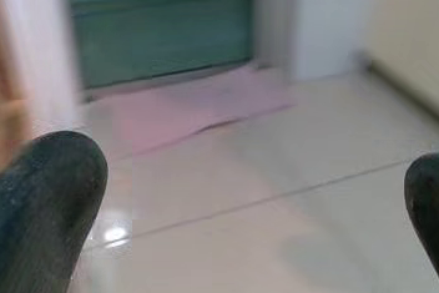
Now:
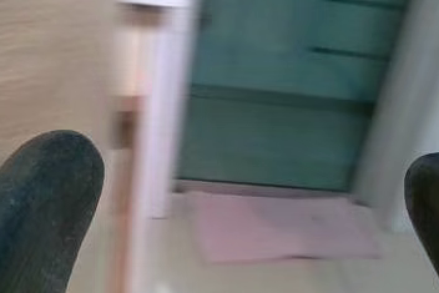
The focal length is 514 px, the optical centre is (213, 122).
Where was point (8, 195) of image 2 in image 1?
on the gripper
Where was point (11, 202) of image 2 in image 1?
on the gripper
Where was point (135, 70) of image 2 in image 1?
out of view
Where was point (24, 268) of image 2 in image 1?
on the gripper
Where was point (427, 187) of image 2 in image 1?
on the gripper
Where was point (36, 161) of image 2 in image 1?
on the gripper
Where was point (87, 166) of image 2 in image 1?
on the gripper
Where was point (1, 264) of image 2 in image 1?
on the gripper
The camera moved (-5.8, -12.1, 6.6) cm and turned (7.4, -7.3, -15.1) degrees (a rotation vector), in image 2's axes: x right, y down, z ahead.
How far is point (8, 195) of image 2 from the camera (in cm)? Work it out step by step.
Same point in image 1: it moves with the camera, so can't triangulate
Depth: about 7.1 cm
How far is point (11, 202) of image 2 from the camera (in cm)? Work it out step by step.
Same point in image 1: it moves with the camera, so can't triangulate
Depth: about 7.0 cm
